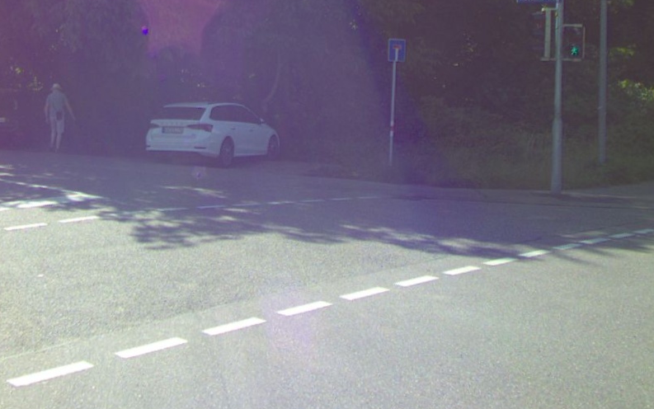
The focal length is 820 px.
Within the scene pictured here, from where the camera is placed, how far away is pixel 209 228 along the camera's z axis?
8760 mm

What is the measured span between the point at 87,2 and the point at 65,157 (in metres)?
3.32

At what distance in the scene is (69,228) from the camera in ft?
27.8

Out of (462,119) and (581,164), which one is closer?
(581,164)

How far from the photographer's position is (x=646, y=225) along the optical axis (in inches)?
441

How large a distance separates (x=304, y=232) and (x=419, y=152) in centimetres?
907

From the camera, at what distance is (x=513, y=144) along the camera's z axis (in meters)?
20.2

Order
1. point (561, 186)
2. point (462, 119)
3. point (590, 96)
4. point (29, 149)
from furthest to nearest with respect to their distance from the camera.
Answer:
point (590, 96) → point (462, 119) → point (29, 149) → point (561, 186)

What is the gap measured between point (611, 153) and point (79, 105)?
1411 cm

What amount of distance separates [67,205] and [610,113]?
17.3m

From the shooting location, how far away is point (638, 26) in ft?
93.7

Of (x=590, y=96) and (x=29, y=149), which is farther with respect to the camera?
(x=590, y=96)

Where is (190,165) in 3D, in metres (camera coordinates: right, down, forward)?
(-2.87, -0.76, 17.03)

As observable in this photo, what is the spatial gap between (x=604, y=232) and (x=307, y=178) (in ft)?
21.6

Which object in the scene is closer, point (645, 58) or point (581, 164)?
point (581, 164)

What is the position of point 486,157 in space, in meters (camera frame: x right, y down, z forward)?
(3.41, -1.05, 18.98)

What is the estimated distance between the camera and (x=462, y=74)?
27.1 m

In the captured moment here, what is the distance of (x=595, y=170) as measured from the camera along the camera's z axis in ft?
60.4

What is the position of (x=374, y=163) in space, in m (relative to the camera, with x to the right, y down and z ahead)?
(1.04, -0.93, 19.82)

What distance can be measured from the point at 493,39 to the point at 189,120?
1658 centimetres

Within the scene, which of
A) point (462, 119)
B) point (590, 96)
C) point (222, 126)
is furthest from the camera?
point (590, 96)

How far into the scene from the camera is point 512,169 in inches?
665

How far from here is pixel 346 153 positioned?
68.5 feet
